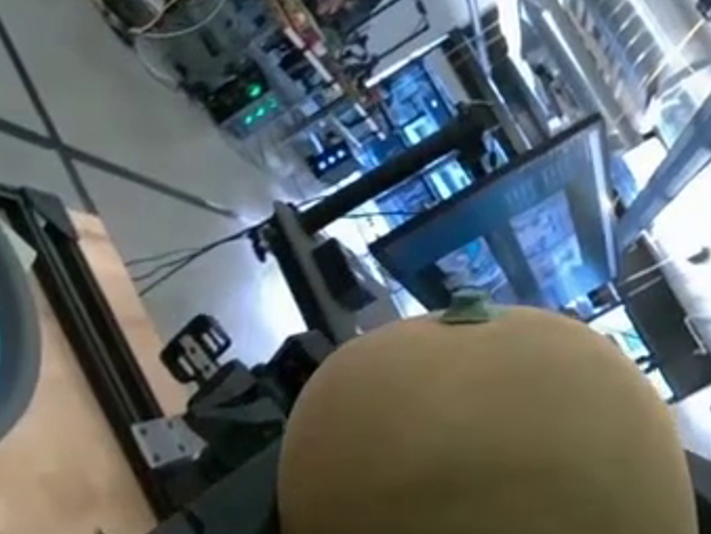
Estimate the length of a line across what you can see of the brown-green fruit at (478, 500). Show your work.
Actual size: about 4.7 cm
Edges: (278, 500), (695, 500)
Apparent size = 695 - 278 = 417 px
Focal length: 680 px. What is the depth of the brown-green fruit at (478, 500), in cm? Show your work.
Distance from the camera = focal length * actual size / apparent size = 680 * 4.7 / 417 = 7.7 cm
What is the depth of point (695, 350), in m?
5.237
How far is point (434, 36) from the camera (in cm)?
532.7
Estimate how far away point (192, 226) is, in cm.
369.4
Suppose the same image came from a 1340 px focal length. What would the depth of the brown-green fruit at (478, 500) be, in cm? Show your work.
Distance from the camera = focal length * actual size / apparent size = 1340 * 4.7 / 417 = 15.1 cm
